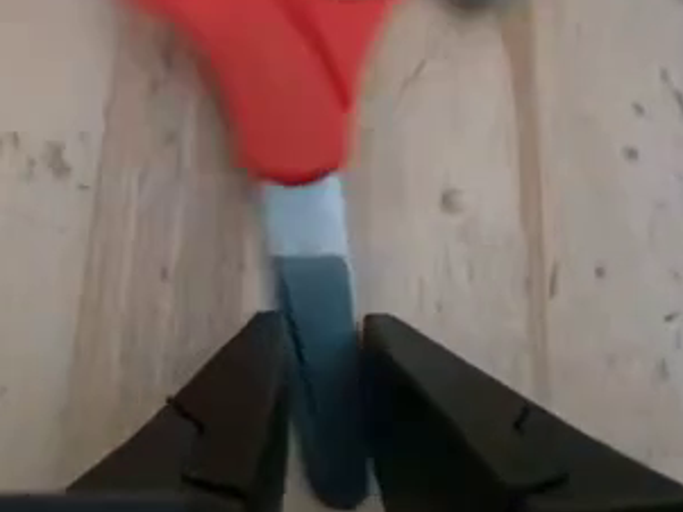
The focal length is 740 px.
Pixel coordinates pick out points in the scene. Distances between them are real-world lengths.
What's the length of the vector from point (305, 304) to point (243, 89)? A rough figure will do.
=> Roughly 0.03 m in a straight line.
Looking at this photo, what's the depth of point (411, 275)? A rough figure will do.
=> I'd estimate 0.10 m.
Q: distance between point (155, 168) and point (439, 109)? A rough figure will do.
=> Around 0.04 m, point to point.
Estimate how far from the lens point (305, 304) is. A rough figure will do.
=> Approximately 0.09 m.
How far away does point (604, 329) sit from the point where this was shot? A rough figure will do.
=> 0.11 m.
From where this photo was taken, how far away is point (155, 168)? A rough figure will do.
=> Roughly 0.09 m from the viewpoint.
From the camera's point of view, is point (439, 109) more than 0.2 m away? Answer yes or no.
=> No
i need the depth for point (243, 89)
A rough figure will do.
=> Around 0.09 m.
